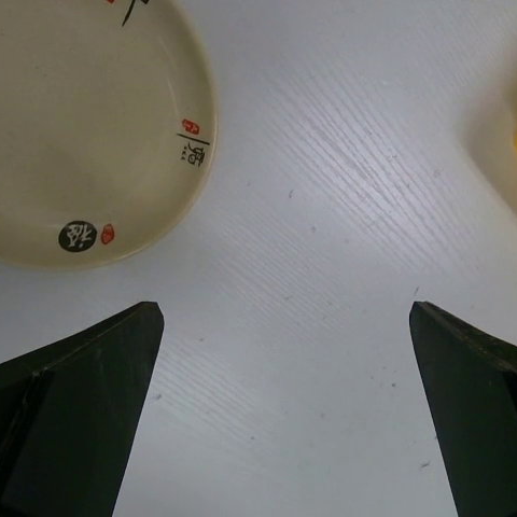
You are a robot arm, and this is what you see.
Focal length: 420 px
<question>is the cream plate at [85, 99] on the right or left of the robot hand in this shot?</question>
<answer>left</answer>
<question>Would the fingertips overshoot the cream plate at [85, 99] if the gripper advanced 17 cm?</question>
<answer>yes</answer>
